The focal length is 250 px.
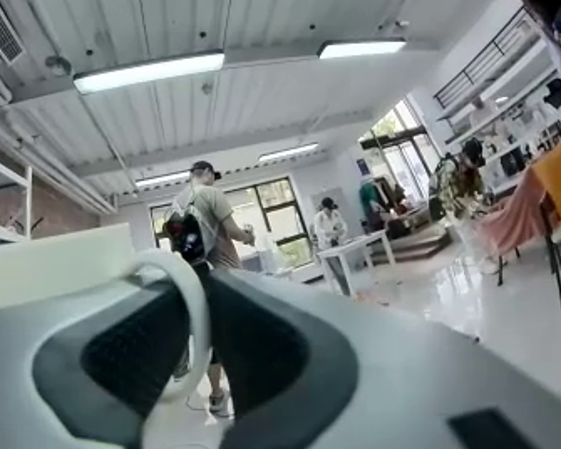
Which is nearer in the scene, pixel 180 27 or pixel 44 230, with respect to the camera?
pixel 180 27

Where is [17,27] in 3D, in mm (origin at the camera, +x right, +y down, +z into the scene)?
(-1832, -1316, 770)

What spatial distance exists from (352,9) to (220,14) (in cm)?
145.0

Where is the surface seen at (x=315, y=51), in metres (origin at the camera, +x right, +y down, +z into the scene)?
(0.476, -1.756, 2.313)

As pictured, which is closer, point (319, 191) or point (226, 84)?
point (226, 84)

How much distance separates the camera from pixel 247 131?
13.033 feet

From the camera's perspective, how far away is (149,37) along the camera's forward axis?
58.68 inches

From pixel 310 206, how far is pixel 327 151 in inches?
54.96

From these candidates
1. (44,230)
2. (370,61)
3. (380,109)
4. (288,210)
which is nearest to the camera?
(44,230)

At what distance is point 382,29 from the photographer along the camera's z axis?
250.6 cm

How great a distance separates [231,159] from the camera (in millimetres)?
4797

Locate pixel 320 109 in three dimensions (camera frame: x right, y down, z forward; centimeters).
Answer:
(76.7, -189.5, 413.5)

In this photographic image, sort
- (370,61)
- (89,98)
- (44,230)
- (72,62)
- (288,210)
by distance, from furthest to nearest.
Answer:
1. (288,210)
2. (370,61)
3. (44,230)
4. (89,98)
5. (72,62)

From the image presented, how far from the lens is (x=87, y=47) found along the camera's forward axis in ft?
4.183

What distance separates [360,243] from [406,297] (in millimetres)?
882

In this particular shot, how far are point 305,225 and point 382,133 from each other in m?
2.916

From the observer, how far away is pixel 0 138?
4.245 feet

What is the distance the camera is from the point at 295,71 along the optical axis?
2.796 m

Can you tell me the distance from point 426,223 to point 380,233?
2.796 meters

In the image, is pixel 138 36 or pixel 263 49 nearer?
pixel 138 36

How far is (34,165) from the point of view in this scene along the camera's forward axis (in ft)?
6.382

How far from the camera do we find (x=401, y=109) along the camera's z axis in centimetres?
577.0

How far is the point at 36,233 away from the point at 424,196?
24.487ft
